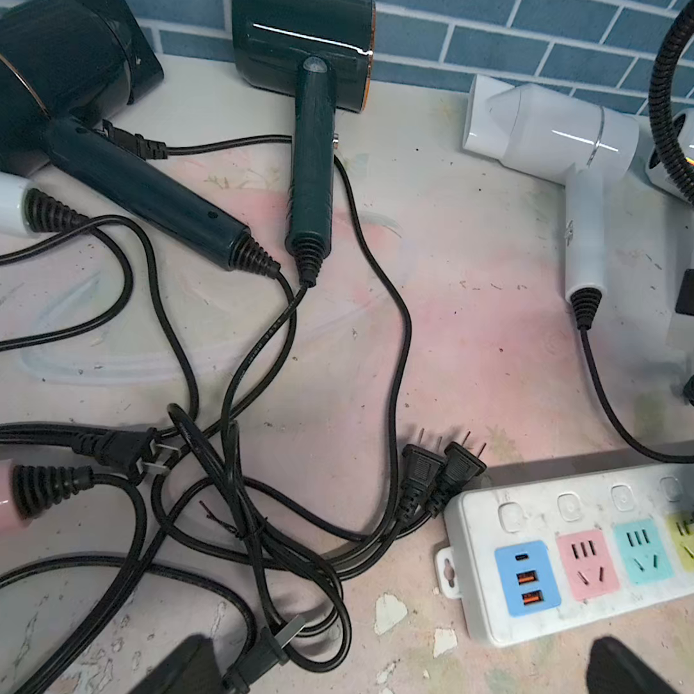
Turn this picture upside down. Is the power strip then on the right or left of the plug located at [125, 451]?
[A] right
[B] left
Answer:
B
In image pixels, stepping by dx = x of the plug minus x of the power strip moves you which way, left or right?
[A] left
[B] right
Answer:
A
